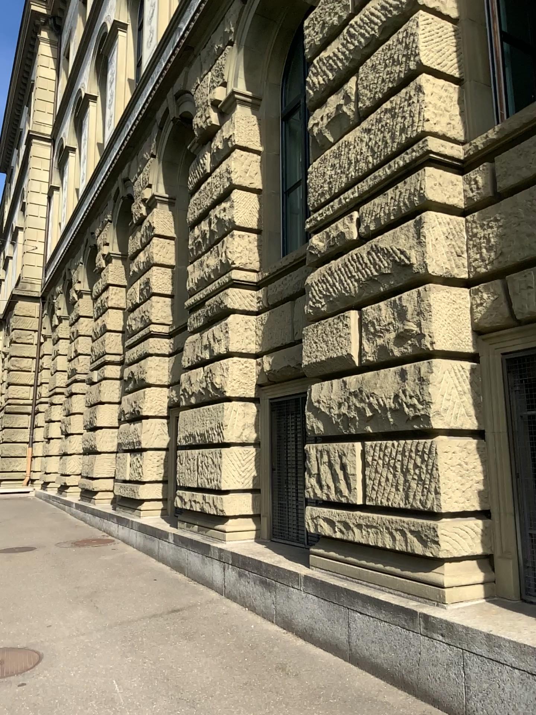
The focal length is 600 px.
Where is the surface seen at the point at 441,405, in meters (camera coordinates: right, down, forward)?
(1.11, 0.35, 3.79)

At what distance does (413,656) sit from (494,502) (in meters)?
1.07

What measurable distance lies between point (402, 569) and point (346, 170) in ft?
10.2

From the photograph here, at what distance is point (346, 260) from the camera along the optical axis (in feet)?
15.6

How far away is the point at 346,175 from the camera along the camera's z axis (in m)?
4.89

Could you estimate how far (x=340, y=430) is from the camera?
15.1ft

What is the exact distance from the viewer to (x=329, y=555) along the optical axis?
4.62 meters

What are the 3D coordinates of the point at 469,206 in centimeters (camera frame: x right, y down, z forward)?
(136, -96, 399)

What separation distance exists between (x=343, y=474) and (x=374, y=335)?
1.10 m

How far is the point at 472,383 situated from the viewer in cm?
398

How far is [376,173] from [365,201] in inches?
8.8

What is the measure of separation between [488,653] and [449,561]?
2.08ft

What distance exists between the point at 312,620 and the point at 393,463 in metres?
1.39

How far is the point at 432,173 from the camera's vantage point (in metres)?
4.18

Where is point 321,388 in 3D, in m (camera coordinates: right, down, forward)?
(0.44, 0.31, 4.87)

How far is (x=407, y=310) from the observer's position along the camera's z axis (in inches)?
161

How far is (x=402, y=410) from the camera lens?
3.99 metres

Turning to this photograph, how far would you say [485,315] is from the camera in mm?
3943
